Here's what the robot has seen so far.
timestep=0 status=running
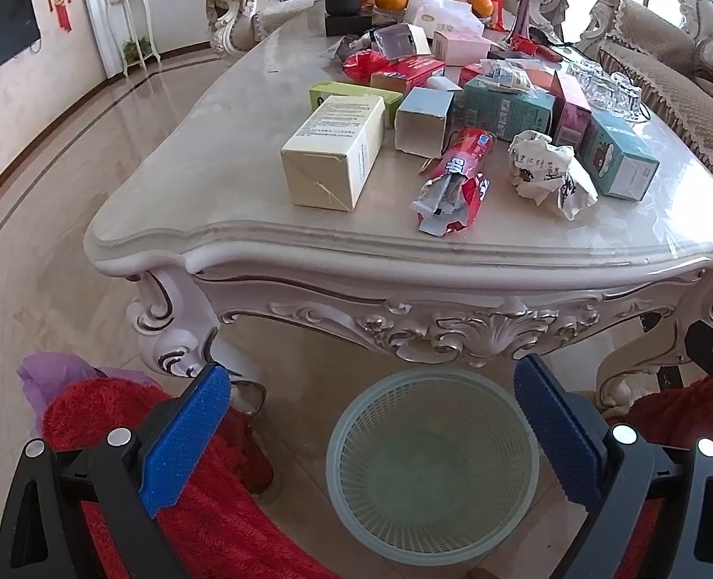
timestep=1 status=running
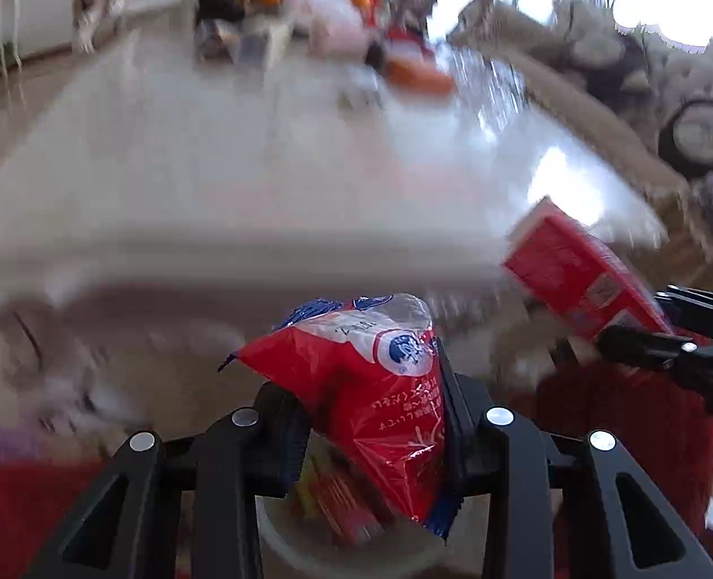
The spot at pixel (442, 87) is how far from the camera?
41.3 cm
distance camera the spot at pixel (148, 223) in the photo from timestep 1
17.3 cm
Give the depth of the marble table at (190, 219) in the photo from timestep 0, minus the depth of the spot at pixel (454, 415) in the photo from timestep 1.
17.8 cm
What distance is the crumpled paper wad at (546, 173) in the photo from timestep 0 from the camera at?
21.7 cm
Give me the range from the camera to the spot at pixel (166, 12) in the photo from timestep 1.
58.8 cm
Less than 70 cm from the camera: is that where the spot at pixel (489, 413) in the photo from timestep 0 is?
yes
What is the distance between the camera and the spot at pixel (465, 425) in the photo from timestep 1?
7.5 cm
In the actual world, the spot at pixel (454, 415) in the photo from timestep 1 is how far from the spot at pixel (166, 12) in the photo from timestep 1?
104.5 cm
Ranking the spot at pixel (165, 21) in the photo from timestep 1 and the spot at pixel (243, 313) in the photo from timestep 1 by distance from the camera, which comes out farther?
the spot at pixel (165, 21) in the photo from timestep 1
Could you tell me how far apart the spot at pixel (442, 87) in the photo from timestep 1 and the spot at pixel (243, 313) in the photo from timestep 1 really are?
41.8 cm
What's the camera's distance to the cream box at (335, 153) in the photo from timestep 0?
20.7 cm
